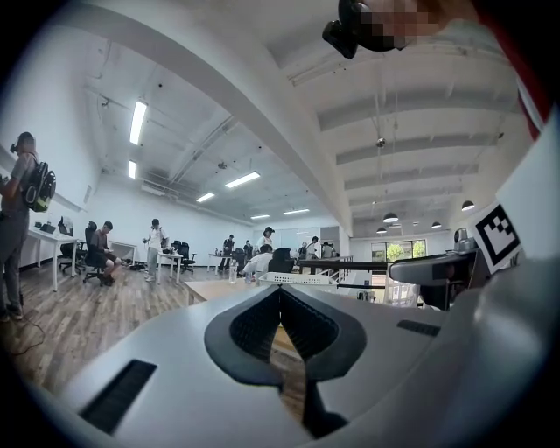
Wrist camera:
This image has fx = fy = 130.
Query: Range to pixel <198, 230>?
[A] 5.5 m [B] 24.2 m [C] 14.8 m [D] 9.0 m
Result: [A] 5.5 m
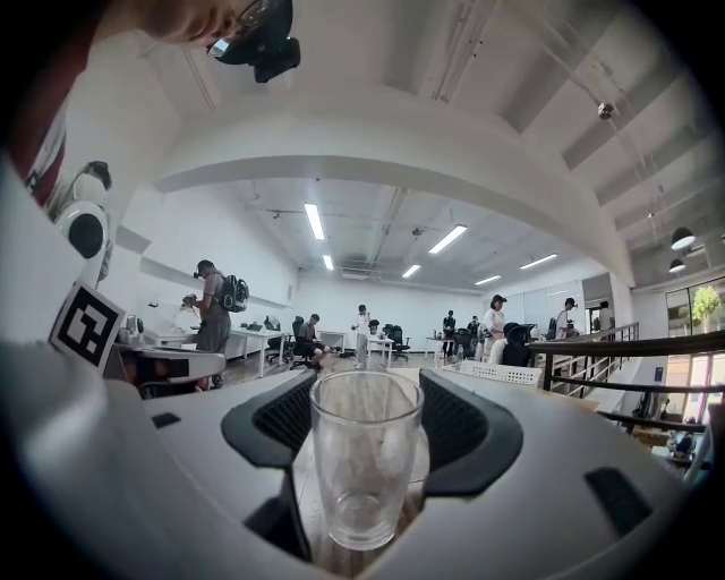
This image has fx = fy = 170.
Query: Range to pixel <451, 248>?
[A] 37.8 m [B] 10.0 m [C] 5.1 m [D] 19.4 m
Result: [C] 5.1 m
